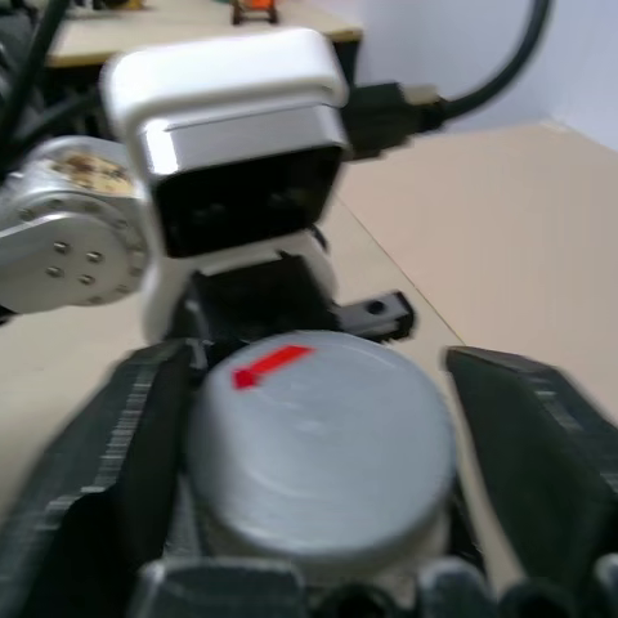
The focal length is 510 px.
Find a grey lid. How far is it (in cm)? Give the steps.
Position in the image: (323, 462)
Endpoints: (188, 448), (453, 448)
Apparent size = 453 − 188 = 265 px
Actual size ≈ 4.7 cm
Distance from the camera = focal length × actual size / apparent size = 510 × 4.7 / 265 = 9.0 cm
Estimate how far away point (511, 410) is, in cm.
8.1
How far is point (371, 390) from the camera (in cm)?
9.7
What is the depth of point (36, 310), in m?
0.21
